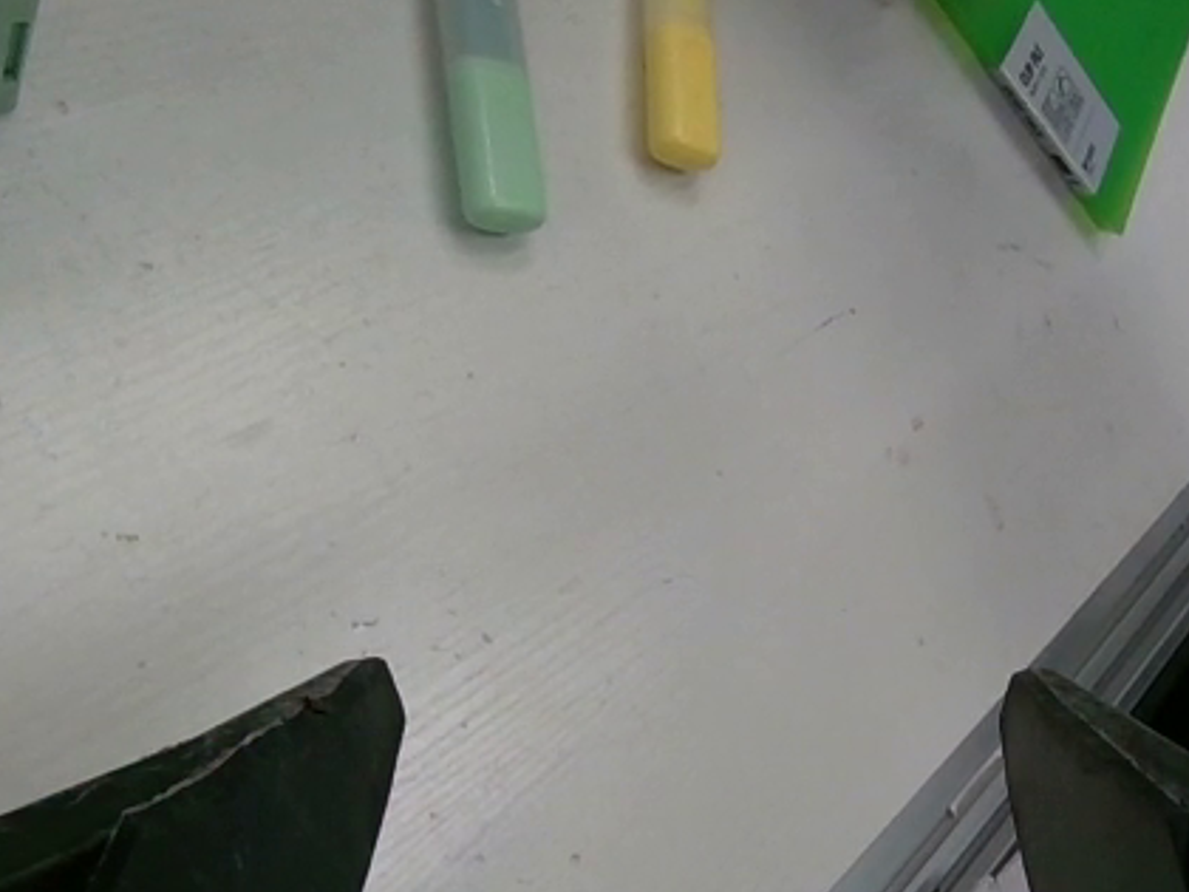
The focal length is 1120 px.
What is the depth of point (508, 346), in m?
0.31
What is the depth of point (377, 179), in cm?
29.5
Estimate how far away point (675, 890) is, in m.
0.33
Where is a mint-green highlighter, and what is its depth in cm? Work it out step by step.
Pixel: (479, 46)
Edges: (440, 59), (521, 48)
Apparent size = √((521 − 440)² + (59 − 48)²) = 82 px
Actual size ≈ 2.3 cm
Distance from the camera = focal length × actual size ÷ apparent size = 1120 × 2.3 ÷ 82 = 31.4 cm
